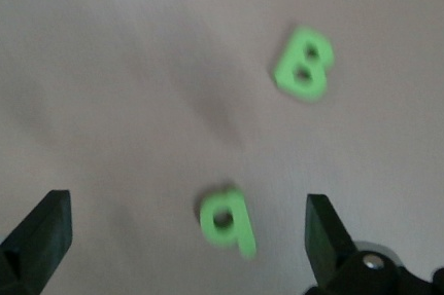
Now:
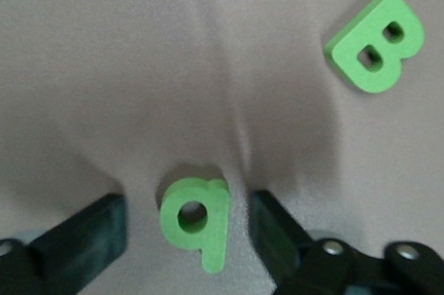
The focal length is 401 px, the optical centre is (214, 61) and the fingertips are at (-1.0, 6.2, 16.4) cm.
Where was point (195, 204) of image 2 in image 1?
[221, 210]
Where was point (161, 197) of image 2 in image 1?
[198, 212]
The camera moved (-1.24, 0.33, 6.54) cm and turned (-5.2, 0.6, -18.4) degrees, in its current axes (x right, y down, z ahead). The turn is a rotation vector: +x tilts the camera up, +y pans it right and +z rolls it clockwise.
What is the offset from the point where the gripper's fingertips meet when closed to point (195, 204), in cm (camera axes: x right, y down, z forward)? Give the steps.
Match in image 1: (221, 210)
Lens distortion: small
Without the rotation = (221, 210) rotated by (5.2, -0.6, 18.4) degrees = (176, 165)
Disparity in y = 165 − 204 = -39 px
Pixels from centre = 165 − 61 = 104 px
Depth = (focal length × move down − pixels from centre × move ahead) / disparity = (401 × 0.33 − 104 × 6.54) / (-39) = (132.33 − 680.16) / (-39) = -547.83 / (-39) = 14.0 cm
Right of the camera = (x − centre x) × depth / focal length = (195 − 214) × 14.0 / 401 = -0.7 cm
Down from the camera = (y − centre y) × depth / focal length = (204 − 61) × 14.0 / 401 = 5.0 cm
From the fingertips = (right, down, depth) − fingertips = (-0.7, 5.0, 14.0) − (-1.0, 6.2, 16.4) = (0.3, -1.2, -2.4) cm
Between the fingers? maybe
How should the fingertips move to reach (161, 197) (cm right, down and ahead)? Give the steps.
Match in image 1: (198, 212)
Lens distortion: small
Without the rotation = (198, 212) rotated by (5.2, -0.6, 18.4) degrees = (154, 160)
Disparity in y = 160 − 197 = -37 px
Pixels from centre = 160 − 61 = 99 px
Depth = (focal length × move down − pixels from centre × move ahead) / disparity = (401 × 0.33 − 99 × 6.54) / (-37) = (132.33 − 647.46) / (-37) = -515.13 / (-37) = 13.9 cm
Right of the camera = (x − centre x) × depth / focal length = (161 − 214) × 13.9 / 401 = -1.8 cm
Down from the camera = (y − centre y) × depth / focal length = (197 − 61) × 13.9 / 401 = 4.7 cm
From the fingertips = (right, down, depth) − fingertips = (-1.8, 4.7, 13.9) − (-1.0, 6.2, 16.4) = (-0.8, -1.5, -2.5) cm
Between the fingers? maybe
